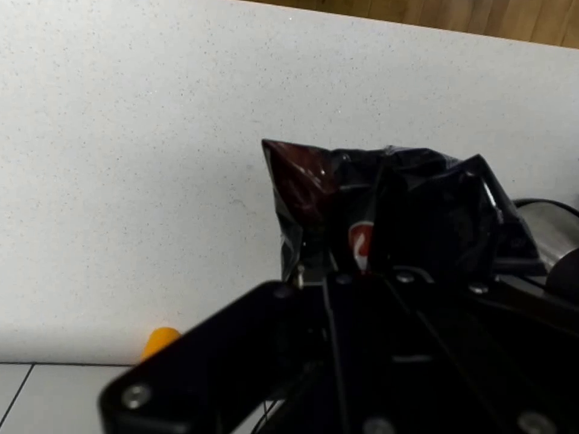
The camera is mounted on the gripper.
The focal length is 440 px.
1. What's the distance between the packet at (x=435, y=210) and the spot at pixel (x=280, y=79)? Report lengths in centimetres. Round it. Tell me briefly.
Around 51 centimetres.
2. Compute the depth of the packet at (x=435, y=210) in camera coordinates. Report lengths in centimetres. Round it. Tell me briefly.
Somewhere near 17 centimetres.
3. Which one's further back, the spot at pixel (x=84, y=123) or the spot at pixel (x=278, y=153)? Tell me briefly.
The more distant is the spot at pixel (x=84, y=123).
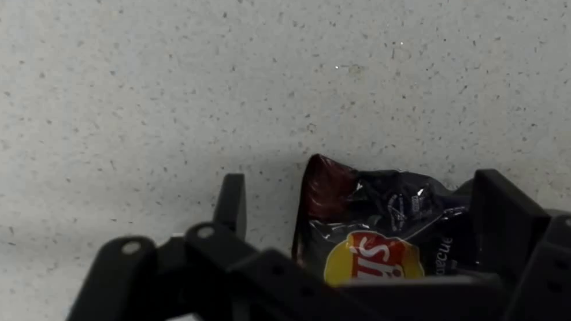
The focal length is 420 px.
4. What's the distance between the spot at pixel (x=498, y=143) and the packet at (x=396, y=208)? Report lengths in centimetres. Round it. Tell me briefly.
Around 8 centimetres.
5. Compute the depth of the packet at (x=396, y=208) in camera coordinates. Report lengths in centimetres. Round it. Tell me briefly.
Somewhere near 25 centimetres.
